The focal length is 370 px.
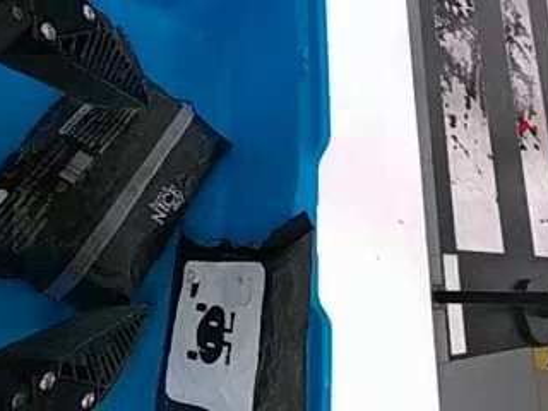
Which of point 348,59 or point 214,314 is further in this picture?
point 348,59

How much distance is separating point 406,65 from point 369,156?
0.419ft

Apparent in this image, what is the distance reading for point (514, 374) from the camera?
1.708 metres

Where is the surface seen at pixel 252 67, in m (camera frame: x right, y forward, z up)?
(-0.013, 0.228, 0.085)

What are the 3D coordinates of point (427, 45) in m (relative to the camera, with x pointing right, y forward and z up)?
(0.760, 1.820, 0.796)

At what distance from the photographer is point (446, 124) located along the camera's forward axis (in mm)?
1779

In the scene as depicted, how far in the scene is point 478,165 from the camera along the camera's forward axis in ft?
6.140

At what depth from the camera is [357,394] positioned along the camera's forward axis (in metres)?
0.266

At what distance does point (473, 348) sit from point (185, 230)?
5.731ft

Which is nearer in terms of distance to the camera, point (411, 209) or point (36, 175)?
point (36, 175)

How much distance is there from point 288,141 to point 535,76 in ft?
9.801

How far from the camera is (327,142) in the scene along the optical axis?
19.6 centimetres

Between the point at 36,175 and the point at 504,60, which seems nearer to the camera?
the point at 36,175

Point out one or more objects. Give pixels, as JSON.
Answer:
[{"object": "black package", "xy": [117, 187]}]

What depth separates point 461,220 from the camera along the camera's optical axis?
1700mm

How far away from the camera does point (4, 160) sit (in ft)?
0.546

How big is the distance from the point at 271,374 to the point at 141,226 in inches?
3.46

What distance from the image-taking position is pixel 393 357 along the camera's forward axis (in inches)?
11.49
